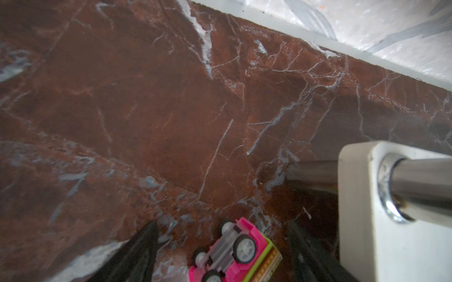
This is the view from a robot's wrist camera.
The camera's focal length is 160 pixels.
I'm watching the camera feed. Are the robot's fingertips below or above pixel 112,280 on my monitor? above
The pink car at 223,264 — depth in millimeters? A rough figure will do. 87
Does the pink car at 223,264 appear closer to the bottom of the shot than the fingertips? yes
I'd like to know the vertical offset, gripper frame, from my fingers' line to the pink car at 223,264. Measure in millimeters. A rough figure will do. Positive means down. 9
